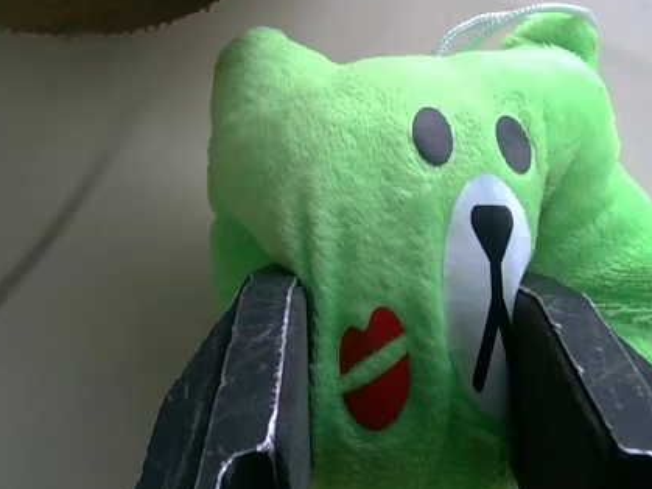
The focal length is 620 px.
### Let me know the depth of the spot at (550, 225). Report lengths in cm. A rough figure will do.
Approx. 10 cm

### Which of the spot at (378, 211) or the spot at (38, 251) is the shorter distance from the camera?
The spot at (378, 211)

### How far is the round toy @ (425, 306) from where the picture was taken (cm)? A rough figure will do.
Approx. 8 cm

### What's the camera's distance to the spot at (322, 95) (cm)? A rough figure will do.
Approx. 9 cm

